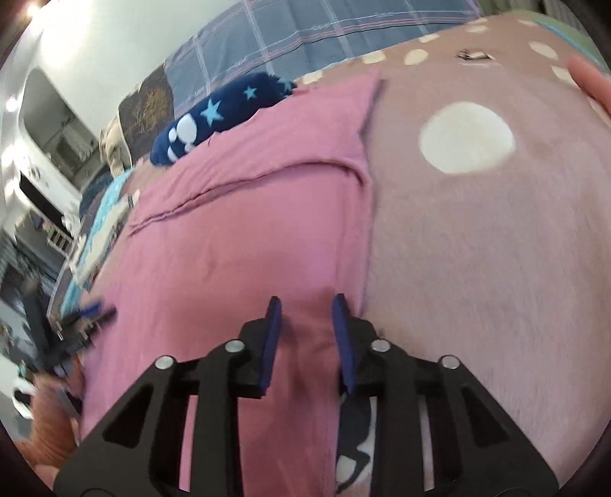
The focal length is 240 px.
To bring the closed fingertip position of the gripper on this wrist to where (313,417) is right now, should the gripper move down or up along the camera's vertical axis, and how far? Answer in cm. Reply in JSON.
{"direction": "down", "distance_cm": 4.2}

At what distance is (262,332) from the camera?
0.287ft

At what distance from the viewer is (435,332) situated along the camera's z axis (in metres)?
0.084

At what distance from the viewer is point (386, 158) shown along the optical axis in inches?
5.68

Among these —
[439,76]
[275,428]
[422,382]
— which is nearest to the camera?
[422,382]

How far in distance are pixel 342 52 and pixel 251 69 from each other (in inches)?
14.39

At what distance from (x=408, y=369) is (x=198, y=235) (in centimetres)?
20.2

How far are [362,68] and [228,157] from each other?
0.497m

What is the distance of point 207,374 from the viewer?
0.200 ft

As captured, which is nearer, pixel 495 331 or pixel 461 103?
pixel 495 331

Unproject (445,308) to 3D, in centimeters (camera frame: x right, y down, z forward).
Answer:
(6.0, 2.8, 8.6)

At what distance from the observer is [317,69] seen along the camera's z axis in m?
0.658

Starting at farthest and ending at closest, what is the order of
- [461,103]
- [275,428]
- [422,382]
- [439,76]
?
[439,76]
[461,103]
[275,428]
[422,382]

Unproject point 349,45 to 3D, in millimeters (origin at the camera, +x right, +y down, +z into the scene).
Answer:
(153, -690, 596)

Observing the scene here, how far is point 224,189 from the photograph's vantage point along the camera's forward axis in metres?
0.230

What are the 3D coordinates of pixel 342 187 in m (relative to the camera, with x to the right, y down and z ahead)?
(0.024, -0.037, 0.151)

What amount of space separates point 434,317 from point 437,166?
0.284ft

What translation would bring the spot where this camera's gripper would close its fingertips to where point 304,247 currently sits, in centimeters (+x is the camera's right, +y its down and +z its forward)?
(-0.2, -3.3, 1.2)

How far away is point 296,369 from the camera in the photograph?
10.0 centimetres

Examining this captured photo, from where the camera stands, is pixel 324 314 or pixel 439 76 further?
pixel 439 76

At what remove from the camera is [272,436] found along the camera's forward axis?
0.085 m

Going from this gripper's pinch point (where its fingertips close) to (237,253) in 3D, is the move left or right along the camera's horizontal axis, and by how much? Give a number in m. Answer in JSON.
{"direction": "left", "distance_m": 0.051}

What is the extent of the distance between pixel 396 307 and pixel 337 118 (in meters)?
0.177

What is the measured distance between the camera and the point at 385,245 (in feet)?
0.380

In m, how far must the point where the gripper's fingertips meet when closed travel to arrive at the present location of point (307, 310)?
0.016

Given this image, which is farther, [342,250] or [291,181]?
[291,181]

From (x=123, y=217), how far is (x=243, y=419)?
2.128ft
